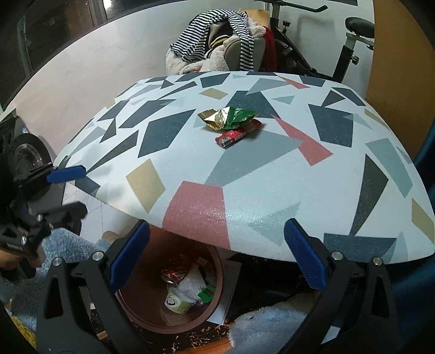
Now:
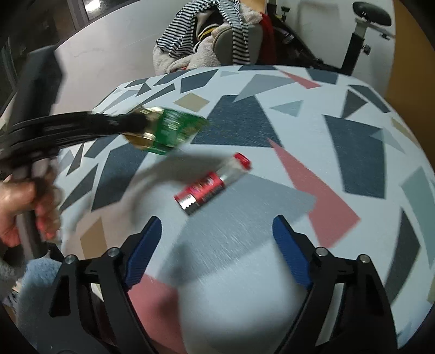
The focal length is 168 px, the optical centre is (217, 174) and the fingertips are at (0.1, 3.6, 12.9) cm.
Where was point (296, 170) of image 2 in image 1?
[290, 129]
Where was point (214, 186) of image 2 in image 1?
[241, 133]
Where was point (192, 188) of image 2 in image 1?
[227, 133]
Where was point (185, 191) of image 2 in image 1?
[223, 135]
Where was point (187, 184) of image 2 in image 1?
[223, 133]
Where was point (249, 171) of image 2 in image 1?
[260, 128]
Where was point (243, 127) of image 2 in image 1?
[254, 108]
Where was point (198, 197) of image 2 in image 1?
[232, 137]
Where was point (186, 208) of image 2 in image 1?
[223, 144]
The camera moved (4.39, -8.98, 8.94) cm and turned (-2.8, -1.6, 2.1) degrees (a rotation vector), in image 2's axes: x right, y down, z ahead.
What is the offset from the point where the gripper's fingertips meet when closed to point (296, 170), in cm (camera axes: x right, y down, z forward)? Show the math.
Match in image 1: (290, 129)
Lens distortion: too large to triangulate
Depth by eye ≈ 16.3 cm
Right of the camera ≈ 8.3 cm
Down from the camera ≈ -0.5 cm
Offset = (right, down, depth) − fingertips = (8.3, -0.5, 16.3) − (0.1, 3.6, 12.9) = (8.2, -4.1, 3.4) cm
Between the fingers? no
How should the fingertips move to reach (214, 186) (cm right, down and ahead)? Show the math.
Match in image 1: (241, 133)
Lens distortion: small
Corrected for the turn = (241, 133) rotated by (2.8, 1.6, -2.1) degrees = (244, 123)
Parallax in y = 123 − 186 = -63 px
Pixels from centre = 123 − 174 = -51 px
Depth = (focal length × move down − pixels from centre × move ahead) / parallax = (168 × (-8.98) − (-51) × 8.94) / (-63) = (-1508.64 − (-455.94)) / (-63) = -1052.7 / (-63) = 16.7 cm
Right of the camera = (x − centre x) × depth / focal length = (214 − 217) × 16.7 / 168 = -0.3 cm
Down from the camera = (y − centre y) × depth / focal length = (186 − 174) × 16.7 / 168 = 1.2 cm
Offset = (right, down, depth) − fingertips = (-0.3, 1.2, 16.7) − (0.1, 3.6, 12.9) = (-0.4, -2.4, 3.8) cm
Between the fingers? no
